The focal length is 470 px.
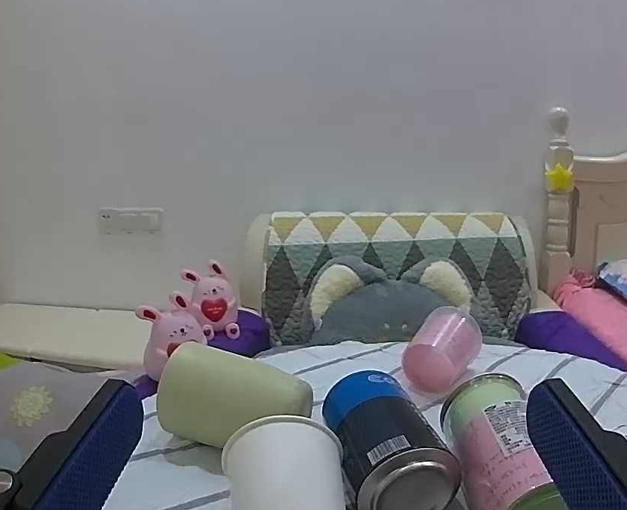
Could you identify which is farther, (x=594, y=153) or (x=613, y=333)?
(x=594, y=153)

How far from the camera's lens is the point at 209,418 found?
31.2 centimetres

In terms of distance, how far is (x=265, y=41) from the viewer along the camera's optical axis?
122.7cm

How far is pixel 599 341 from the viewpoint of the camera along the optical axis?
2.854 feet

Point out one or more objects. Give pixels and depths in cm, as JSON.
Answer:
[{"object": "blue can", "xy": [386, 453], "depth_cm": 23.9}, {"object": "pink cup", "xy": [439, 350], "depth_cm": 40.5}, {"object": "pale green cup", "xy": [229, 394], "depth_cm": 31.3}, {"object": "white paper cup", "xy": [288, 498], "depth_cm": 20.3}, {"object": "patterned cushion", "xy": [394, 271], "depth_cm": 110.4}, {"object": "pink-and-green canister", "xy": [507, 476], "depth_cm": 20.6}]

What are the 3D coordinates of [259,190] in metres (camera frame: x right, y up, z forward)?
(-0.155, 0.185, 1.315)

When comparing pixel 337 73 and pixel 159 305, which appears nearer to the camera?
pixel 337 73

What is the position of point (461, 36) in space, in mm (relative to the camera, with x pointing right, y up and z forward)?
(410, 610, 1154)

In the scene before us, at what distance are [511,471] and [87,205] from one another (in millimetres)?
1494

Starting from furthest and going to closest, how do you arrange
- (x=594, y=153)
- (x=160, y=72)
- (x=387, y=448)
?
(x=160, y=72) → (x=594, y=153) → (x=387, y=448)

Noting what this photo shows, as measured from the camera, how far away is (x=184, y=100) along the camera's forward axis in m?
1.291

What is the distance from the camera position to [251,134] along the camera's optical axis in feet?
4.222

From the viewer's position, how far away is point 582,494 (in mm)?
75

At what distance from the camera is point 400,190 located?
4.141 feet

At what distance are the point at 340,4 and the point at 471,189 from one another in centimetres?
64.1

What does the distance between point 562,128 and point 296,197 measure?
78.1 cm

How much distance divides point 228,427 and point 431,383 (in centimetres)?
19.6

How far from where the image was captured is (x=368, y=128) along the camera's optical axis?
1241 millimetres
